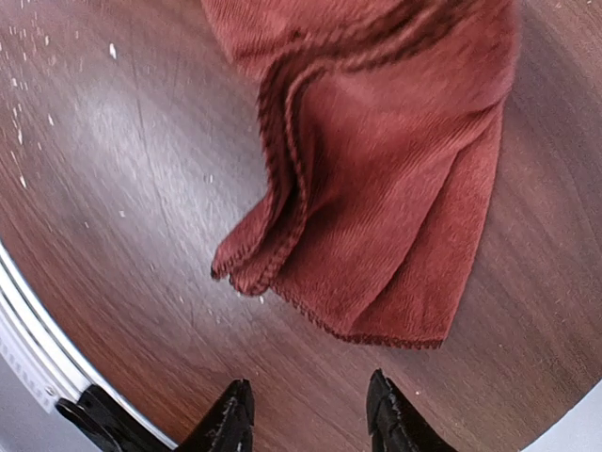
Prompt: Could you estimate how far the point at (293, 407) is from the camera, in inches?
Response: 6.3 inches

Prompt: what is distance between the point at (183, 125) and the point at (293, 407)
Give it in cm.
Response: 16.0 centimetres

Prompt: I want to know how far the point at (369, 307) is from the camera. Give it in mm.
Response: 138 millimetres

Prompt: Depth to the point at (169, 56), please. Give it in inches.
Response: 5.4 inches

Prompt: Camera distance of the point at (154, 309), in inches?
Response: 6.3 inches

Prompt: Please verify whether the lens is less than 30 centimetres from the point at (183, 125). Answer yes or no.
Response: Yes

